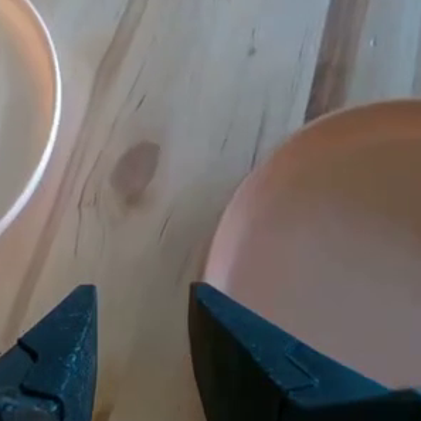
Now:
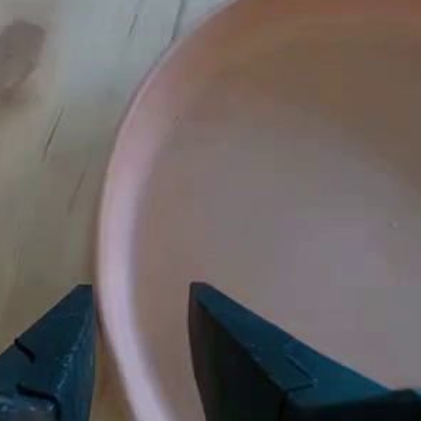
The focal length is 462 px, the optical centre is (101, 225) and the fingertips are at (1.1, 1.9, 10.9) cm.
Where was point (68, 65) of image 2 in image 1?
[177, 174]
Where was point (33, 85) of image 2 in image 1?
[152, 190]
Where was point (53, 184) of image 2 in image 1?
[165, 262]
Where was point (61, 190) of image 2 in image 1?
[172, 266]
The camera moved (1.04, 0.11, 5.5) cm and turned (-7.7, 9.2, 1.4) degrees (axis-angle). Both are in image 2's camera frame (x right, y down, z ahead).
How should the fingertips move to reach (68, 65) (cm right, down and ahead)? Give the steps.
Same point in image 1: (177, 174)
Lens distortion: small
Corrected for the turn = (177, 174) rotated by (7.7, -9.2, -1.4) degrees = (101, 110)
Parallax in y = 110 − 65 = 45 px
Pixels from centre = 110 − 225 = -115 px
Depth = (focal length × move down − pixels from centre × move ahead) / parallax = (462 × 0.11 − (-115) × 5.5) / 45 = (50.82 − (-632.5)) / 45 = 683.32 / 45 = 15.2 cm
Right of the camera = (x − centre x) × depth / focal length = (68 − 101) × 15.2 / 462 = -1.1 cm
Down from the camera = (y − centre y) × depth / focal length = (65 − 225) × 15.2 / 462 = -5.3 cm
From the fingertips = (right, down, depth) − fingertips = (-1.1, -5.3, 15.2) − (1.1, 1.9, 10.9) = (-2.2, -7.2, 4.3) cm
Between the fingers? no
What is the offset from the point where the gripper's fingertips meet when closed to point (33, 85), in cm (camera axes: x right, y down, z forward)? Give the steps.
Same point in image 1: (152, 190)
Lens distortion: small
Corrected for the turn = (152, 190) rotated by (7.7, -9.2, -1.4) degrees = (76, 126)
Parallax in x = 76 − 33 = 43 px
Pixels from centre = 76 − 101 = -25 px
Depth = (focal length × move right − pixels from centre × move ahead) / parallax = (462 × 1.04 − (-25) × 5.5) / 43 = (480.48 − (-137.5)) / 43 = 617.98 / 43 = 14.4 cm
Right of the camera = (x − centre x) × depth / focal length = (33 − 101) × 14.4 / 462 = -2.1 cm
Down from the camera = (y − centre y) × depth / focal length = (85 − 225) × 14.4 / 462 = -4.4 cm
From the fingertips = (right, down, depth) − fingertips = (-2.1, -4.4, 14.4) − (1.1, 1.9, 10.9) = (-3.2, -6.3, 3.5) cm
Between the fingers? no
